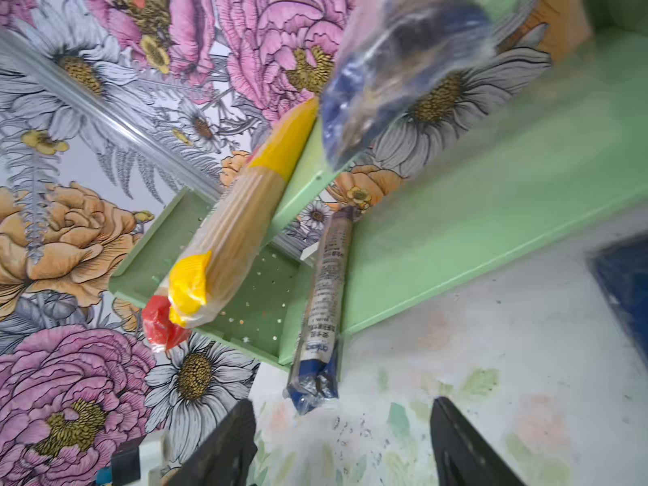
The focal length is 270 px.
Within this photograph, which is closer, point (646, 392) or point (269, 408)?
point (646, 392)

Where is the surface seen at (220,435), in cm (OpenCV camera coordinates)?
(-2.8, 4.9, 7.4)

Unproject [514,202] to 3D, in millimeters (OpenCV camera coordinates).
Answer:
(165, -33, 226)

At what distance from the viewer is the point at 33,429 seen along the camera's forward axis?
536 millimetres

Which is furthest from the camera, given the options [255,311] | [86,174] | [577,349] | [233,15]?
[86,174]

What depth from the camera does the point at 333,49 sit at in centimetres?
48.1

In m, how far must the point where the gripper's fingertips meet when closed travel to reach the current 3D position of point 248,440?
0.030

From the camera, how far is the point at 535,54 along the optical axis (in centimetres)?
39.5

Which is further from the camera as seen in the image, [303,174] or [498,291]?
[498,291]

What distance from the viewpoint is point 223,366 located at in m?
0.754

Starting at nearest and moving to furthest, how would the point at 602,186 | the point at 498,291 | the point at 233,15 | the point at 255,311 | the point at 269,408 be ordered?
the point at 602,186 → the point at 498,291 → the point at 255,311 → the point at 233,15 → the point at 269,408

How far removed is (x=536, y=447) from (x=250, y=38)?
2.189 feet

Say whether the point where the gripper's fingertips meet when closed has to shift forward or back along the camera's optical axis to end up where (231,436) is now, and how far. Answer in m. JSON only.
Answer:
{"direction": "back", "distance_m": 0.017}

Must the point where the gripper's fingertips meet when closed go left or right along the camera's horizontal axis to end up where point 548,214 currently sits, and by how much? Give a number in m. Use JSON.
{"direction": "right", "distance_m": 0.167}

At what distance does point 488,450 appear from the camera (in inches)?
2.49

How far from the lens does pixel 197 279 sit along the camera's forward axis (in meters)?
0.167

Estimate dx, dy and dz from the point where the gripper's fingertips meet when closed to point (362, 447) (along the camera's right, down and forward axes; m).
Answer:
(0.048, 0.208, 0.268)

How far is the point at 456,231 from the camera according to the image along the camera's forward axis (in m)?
0.261

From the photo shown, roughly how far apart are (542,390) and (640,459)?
7.0 centimetres

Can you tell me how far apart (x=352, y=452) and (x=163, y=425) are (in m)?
0.516

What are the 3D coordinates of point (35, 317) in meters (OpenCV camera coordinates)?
(-0.578, 0.141, 0.582)

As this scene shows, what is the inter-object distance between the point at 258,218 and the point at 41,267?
0.678 meters

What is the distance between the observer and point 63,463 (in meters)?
0.544

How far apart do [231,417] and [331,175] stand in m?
0.141

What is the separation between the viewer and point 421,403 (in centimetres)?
32.7

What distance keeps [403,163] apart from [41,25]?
796mm

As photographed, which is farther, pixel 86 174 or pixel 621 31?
pixel 86 174
